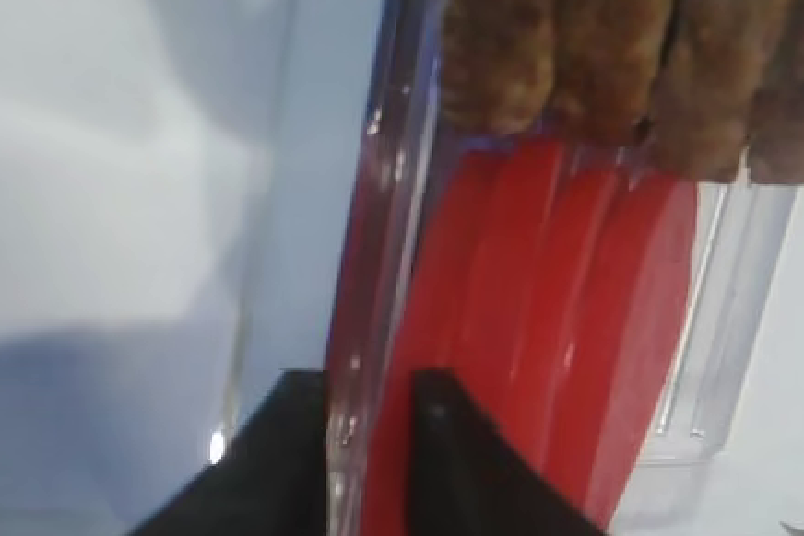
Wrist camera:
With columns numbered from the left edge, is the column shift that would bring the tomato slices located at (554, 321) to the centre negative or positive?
negative
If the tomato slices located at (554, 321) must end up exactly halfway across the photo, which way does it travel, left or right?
left
